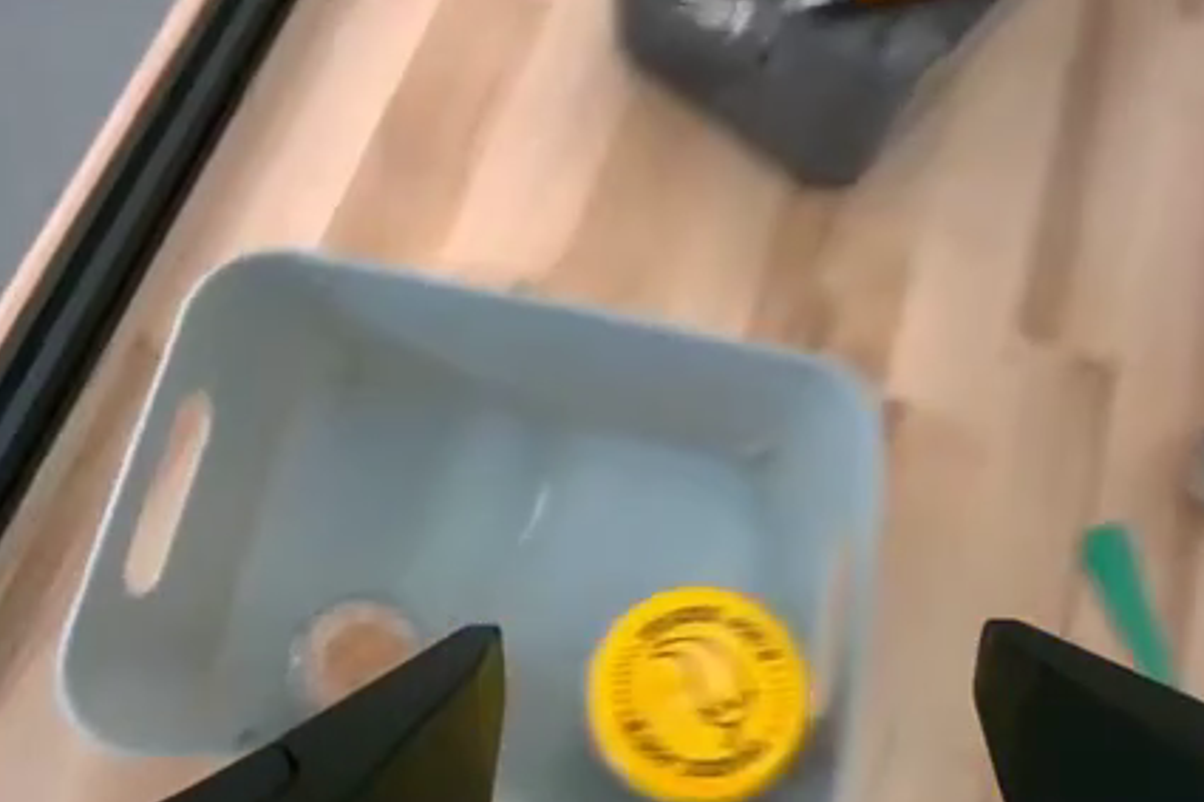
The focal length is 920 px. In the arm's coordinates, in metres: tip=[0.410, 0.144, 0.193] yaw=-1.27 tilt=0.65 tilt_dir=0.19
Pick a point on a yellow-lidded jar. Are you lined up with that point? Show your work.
Yellow-lidded jar: at (698, 687)
Going straight down, the gripper lands at: (669, 715)
Gap right in the image ≈ 0.006 m
Gap up in the image ≈ 0.006 m
Image right, in the arm's axes = (cos(yaw), sin(yaw)) = (cos(-1.27), sin(-1.27)) = (0.296, -0.955)
Image up, in the arm's axes = (-sin(yaw), cos(yaw)) = (0.955, 0.296)
Move = gap right · image right + gap up · image up = 0.006 · (0.296, -0.955) + 0.006 · (0.955, 0.296) = (0.008, -0.004) m
Goal = tip + move = (0.410, 0.144) + (0.008, -0.004) = (0.418, 0.140) m
Distance to move = √(0.008² + (-0.004)²) = 0.009 m
Lined up (within 0.02 m)? 0.009 < 0.02, so yes
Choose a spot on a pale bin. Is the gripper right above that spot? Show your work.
Pale bin: at (837, 477)
Going straight down, the gripper lands at: (669, 715)
Gap right in the image ≈ 0.055 m
Gap up in the image ≈ 0.074 m
Image right, in the arm's axes = (cos(yaw), sin(yaw)) = (cos(-1.27), sin(-1.27)) = (0.296, -0.955)
Image up, in the arm's axes = (-sin(yaw), cos(yaw)) = (0.955, 0.296)
Move = gap right · image right + gap up · image up = 0.055 · (0.296, -0.955) + 0.074 · (0.955, 0.296) = (0.087, -0.031) m
Goal = tip + move = (0.410, 0.144) + (0.087, -0.031) = (0.497, 0.113) m
Distance to move = √(0.087² + (-0.031)²) = 0.092 m
Lined up (within 0.02 m)? 0.092 ≥ 0.02, so no
